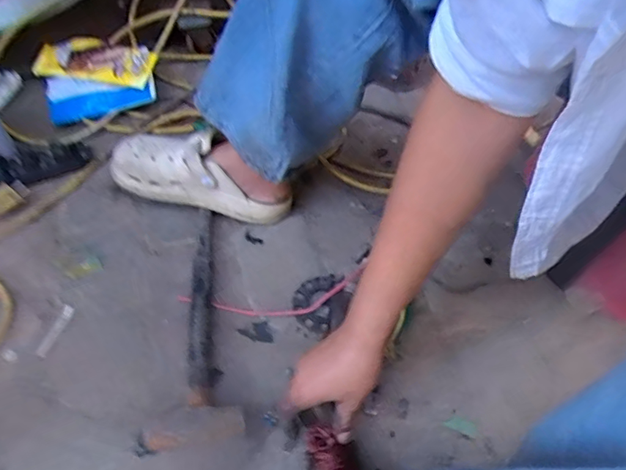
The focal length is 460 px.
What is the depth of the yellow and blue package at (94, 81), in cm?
80.4
